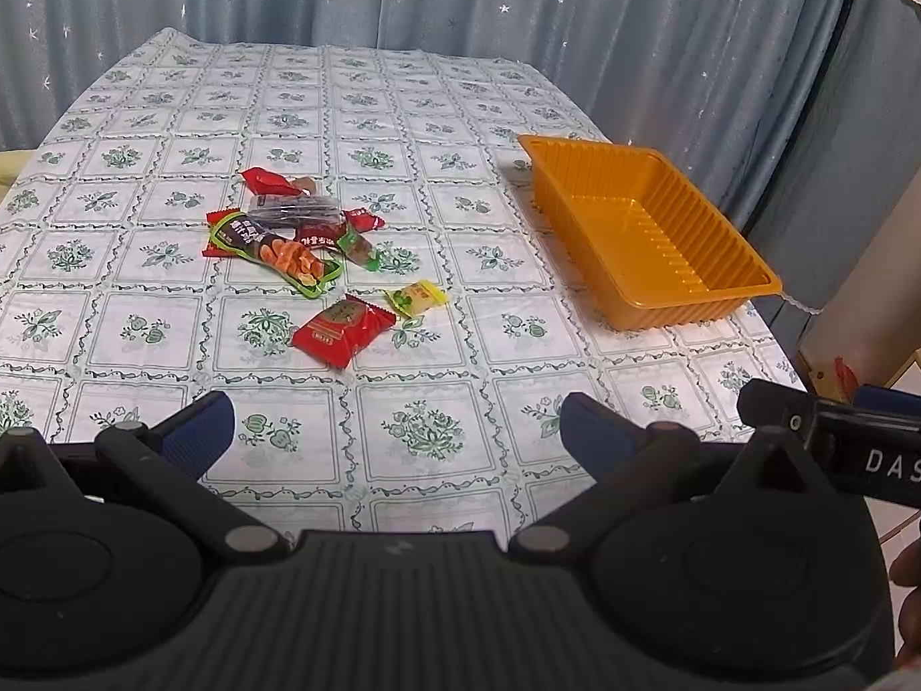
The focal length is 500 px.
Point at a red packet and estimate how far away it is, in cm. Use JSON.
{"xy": [345, 326], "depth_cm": 34.4}
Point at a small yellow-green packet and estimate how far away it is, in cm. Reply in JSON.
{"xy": [419, 296], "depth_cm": 40.3}
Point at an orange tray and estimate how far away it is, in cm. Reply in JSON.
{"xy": [657, 257], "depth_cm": 51.0}
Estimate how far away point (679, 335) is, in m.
0.42
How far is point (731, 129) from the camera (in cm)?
117.1
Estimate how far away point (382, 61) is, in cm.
85.0
